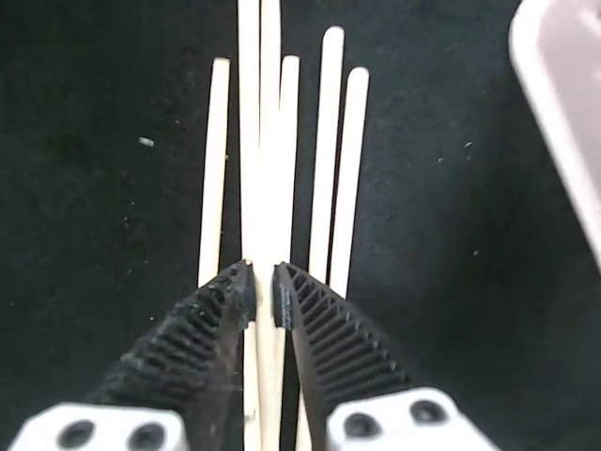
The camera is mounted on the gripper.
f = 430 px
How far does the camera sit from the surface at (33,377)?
It's about 14.2 centimetres away.
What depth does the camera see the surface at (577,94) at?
Looks like 13.0 centimetres.
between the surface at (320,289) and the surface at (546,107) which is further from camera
The surface at (546,107) is further away.
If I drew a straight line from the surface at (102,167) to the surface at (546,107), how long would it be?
~13.8 centimetres
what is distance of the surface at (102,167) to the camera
Somewhere near 13.0 centimetres.
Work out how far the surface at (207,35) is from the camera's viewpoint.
That's 12.4 centimetres.
